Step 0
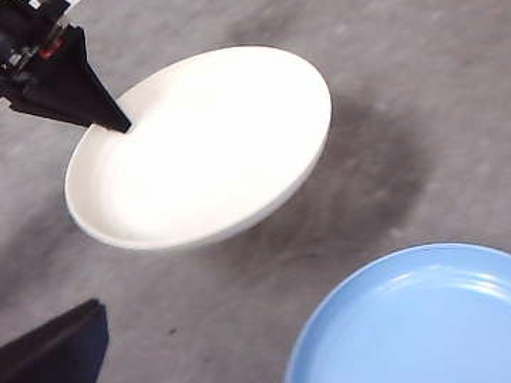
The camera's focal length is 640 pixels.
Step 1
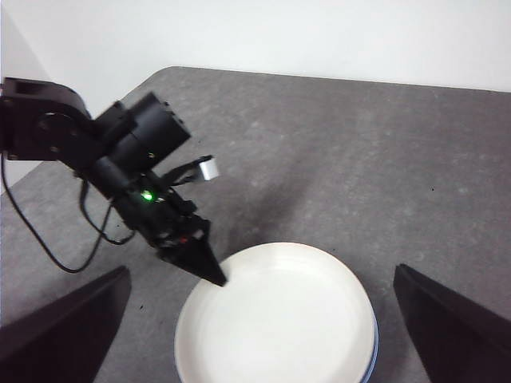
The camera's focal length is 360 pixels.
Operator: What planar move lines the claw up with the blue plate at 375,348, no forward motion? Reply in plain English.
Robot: 10.6cm to the right and 19.0cm down to line up with the blue plate at 375,348.
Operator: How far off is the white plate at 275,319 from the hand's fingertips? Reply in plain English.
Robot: The fingertips are 31.0cm from the white plate at 275,319.
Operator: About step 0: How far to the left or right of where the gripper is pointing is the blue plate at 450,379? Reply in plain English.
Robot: 6.9cm to the right, more or less.
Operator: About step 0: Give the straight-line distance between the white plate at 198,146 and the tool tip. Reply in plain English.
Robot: About 36.8cm from the white plate at 198,146.
